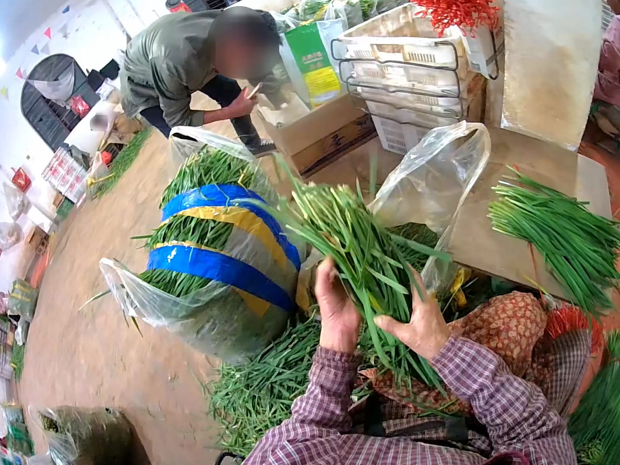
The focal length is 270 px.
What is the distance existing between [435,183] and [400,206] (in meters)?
0.121

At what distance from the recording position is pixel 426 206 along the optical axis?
67.5cm

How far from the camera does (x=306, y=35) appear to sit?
40.70 inches

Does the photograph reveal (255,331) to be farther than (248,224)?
Yes

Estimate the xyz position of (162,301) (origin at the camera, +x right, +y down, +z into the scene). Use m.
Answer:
(-0.302, 0.142, 0.477)

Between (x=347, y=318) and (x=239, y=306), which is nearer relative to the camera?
(x=347, y=318)

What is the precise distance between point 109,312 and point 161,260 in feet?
4.637

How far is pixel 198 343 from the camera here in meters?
0.645

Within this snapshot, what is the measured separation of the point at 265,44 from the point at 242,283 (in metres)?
0.809

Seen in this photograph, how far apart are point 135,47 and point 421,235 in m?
1.414

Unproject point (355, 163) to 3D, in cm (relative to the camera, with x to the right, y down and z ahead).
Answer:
(21.4, -32.5, 123.3)

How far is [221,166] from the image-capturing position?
62.9cm

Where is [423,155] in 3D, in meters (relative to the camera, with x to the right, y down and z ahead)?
(0.236, -0.161, 0.507)

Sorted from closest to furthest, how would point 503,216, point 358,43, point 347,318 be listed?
point 347,318, point 503,216, point 358,43

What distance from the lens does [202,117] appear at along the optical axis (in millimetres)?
993

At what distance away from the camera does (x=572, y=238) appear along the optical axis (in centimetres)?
34.3

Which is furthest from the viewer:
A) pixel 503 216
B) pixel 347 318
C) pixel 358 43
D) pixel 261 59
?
pixel 261 59

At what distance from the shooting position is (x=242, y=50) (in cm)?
79.3

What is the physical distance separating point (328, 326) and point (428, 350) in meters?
0.147

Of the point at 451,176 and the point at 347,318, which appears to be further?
the point at 451,176

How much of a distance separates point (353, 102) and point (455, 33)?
0.583 m

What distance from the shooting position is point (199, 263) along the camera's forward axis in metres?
0.536

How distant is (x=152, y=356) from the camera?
3.560 ft
